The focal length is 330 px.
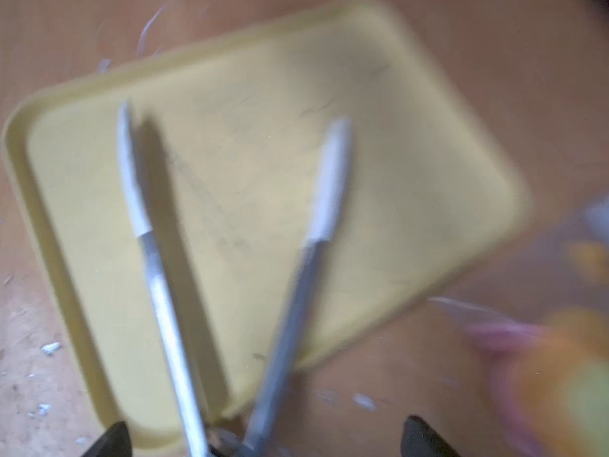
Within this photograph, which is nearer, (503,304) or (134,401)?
(134,401)

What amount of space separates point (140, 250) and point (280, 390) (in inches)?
4.59

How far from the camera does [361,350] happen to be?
0.691 feet

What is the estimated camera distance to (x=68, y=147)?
20.7 centimetres

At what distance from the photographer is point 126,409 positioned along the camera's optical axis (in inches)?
6.40

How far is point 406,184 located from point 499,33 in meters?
0.209

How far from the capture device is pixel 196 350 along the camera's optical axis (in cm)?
18.3

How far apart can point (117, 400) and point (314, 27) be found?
31.0 cm

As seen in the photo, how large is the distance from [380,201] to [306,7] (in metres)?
0.187

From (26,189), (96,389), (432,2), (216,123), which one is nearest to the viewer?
(96,389)

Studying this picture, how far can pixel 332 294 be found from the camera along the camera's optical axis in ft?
0.716

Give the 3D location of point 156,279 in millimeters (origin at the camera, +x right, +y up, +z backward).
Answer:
(-88, -29, -185)

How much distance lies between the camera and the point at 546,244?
27.8 centimetres

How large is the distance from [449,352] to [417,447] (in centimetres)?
14.9

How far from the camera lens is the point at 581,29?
40.1 centimetres

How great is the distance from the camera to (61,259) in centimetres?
18.0

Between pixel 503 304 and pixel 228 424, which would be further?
pixel 503 304

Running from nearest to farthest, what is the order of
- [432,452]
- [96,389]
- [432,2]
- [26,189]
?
[432,452], [96,389], [26,189], [432,2]

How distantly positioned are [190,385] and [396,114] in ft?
0.810

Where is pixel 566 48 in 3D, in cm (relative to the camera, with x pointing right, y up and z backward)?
(25.7, 16.6, -38.2)

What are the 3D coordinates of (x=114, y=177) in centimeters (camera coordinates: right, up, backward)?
(-12.8, 3.2, -20.8)

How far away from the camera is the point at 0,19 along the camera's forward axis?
234 millimetres

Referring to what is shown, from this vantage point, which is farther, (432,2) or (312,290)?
(432,2)
